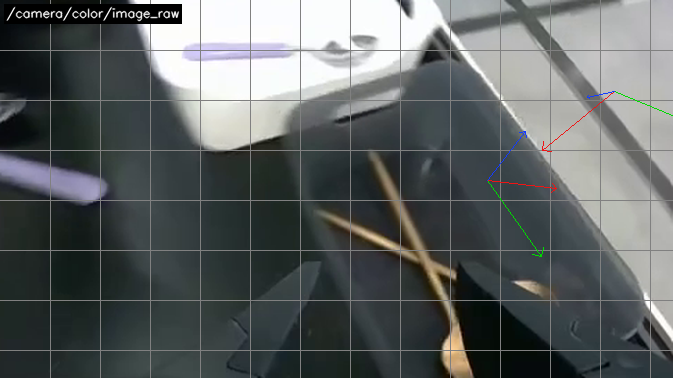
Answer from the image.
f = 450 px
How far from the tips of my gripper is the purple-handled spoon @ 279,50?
0.325 meters
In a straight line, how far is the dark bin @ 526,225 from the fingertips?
0.237 meters
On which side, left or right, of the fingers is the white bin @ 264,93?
left
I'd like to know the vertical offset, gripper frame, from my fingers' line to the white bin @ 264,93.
up by 0.021 meters
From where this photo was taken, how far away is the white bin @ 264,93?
0.305 meters
